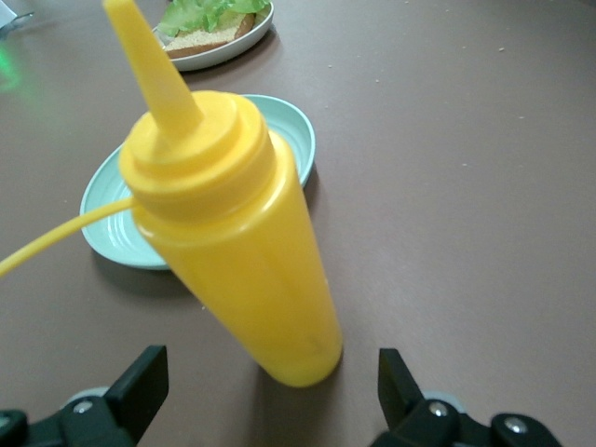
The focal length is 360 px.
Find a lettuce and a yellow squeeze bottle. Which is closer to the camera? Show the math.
Lettuce: pixel (184, 14), depth: about 52.1 cm
Yellow squeeze bottle: pixel (211, 177), depth: about 7.8 cm
Comparison: 7.8 < 52.1
Answer: yellow squeeze bottle
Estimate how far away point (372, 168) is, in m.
0.284
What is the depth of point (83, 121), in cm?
45.4
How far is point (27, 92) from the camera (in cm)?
56.2
